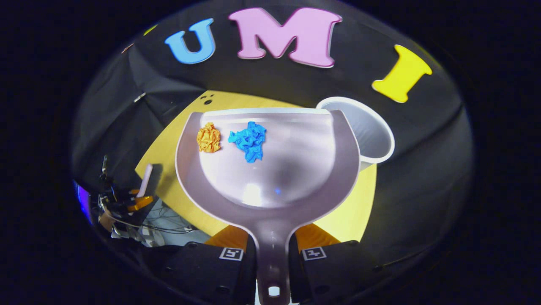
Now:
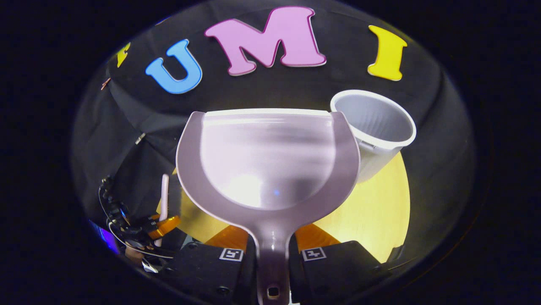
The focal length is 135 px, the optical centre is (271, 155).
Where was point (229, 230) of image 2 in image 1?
on the gripper
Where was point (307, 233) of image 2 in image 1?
on the gripper
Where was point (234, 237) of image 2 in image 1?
on the gripper
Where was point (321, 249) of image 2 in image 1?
on the gripper
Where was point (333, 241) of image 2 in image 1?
on the gripper
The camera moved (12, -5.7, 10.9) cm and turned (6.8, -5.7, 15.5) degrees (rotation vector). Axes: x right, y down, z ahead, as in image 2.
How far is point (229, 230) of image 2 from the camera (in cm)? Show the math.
Same point in image 1: it moves with the camera, so can't triangulate
Depth by eye ≈ 10.0 cm
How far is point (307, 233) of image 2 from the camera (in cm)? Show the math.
Same point in image 1: it moves with the camera, so can't triangulate
Depth by eye ≈ 9.4 cm
